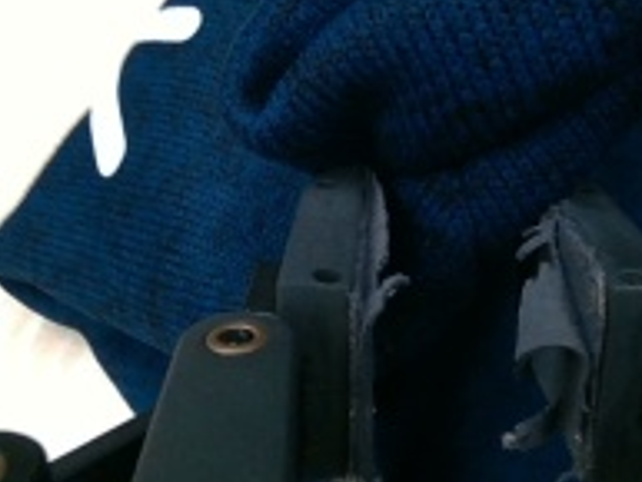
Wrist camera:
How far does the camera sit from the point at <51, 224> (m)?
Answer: About 0.174 m
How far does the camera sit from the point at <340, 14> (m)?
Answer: About 0.091 m
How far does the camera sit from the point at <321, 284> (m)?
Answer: About 0.076 m
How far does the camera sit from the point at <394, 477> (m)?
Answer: About 0.122 m
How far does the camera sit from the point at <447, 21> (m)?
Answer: About 0.084 m
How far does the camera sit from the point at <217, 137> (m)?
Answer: About 0.147 m
